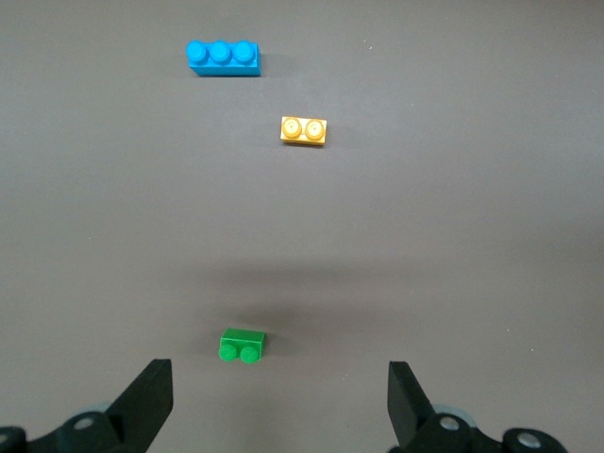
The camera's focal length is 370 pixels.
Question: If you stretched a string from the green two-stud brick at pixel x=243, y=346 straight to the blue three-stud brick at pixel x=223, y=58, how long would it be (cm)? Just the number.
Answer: 40.5

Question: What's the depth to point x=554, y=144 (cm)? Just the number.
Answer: 54.3

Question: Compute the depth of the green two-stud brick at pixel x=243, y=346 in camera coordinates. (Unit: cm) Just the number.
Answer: 54.5

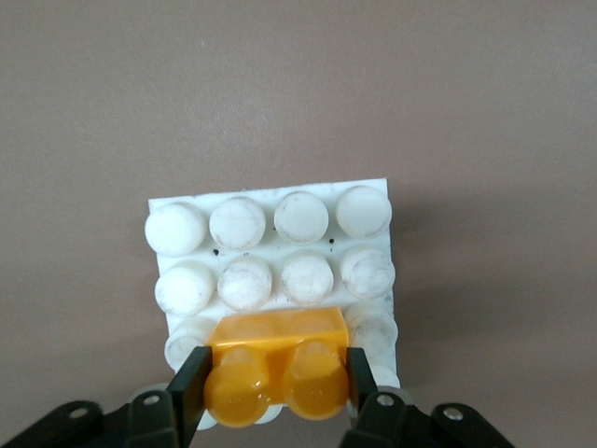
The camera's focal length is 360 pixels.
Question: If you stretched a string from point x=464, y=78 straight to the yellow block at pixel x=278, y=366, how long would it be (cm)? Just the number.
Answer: 17.7

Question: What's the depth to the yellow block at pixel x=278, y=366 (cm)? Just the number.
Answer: 15.6

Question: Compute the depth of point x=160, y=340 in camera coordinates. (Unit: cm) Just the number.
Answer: 21.1

